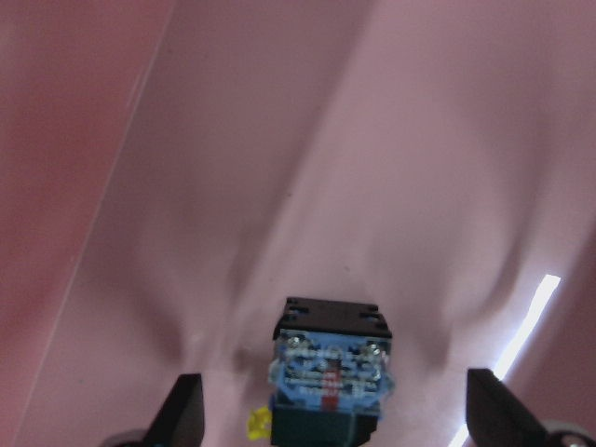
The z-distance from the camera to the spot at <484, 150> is 0.144 metres.
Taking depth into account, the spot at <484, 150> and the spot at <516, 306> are 0.057 metres apart.
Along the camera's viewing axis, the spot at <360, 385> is 0.125 metres out.
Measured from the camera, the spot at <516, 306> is 0.153 metres away.
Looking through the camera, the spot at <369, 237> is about 0.150 metres away.
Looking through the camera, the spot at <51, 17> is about 0.142 metres away.
